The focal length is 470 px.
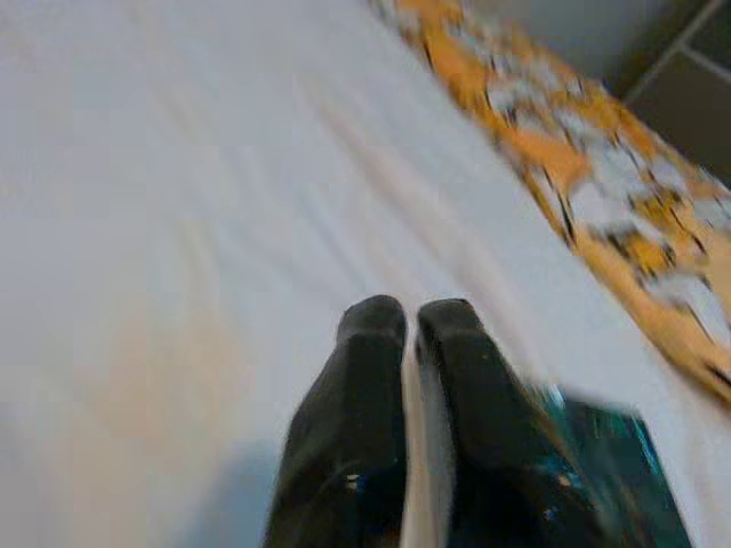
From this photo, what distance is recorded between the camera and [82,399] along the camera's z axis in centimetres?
14.9

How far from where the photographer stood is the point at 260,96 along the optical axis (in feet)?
1.095

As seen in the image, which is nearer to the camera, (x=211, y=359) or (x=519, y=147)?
(x=211, y=359)

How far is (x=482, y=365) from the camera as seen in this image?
0.233 ft

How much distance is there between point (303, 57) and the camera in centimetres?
41.6

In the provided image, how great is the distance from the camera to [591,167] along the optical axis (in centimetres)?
55.1

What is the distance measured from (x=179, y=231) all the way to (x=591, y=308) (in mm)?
291

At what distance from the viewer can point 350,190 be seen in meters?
0.306

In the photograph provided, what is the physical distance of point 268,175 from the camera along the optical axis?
27.6 centimetres

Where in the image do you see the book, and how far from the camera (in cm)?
(618, 457), 24.8 cm

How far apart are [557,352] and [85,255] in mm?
261

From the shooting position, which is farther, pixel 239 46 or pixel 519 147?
pixel 519 147

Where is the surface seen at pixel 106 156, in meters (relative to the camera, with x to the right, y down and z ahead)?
(-0.127, -0.058, 0.225)

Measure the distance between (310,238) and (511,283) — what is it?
14.7cm

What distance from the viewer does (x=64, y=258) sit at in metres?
0.178

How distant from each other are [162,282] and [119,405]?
56mm

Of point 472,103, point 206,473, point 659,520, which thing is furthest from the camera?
point 472,103

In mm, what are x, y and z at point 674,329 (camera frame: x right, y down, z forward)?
(242, 42, 367)
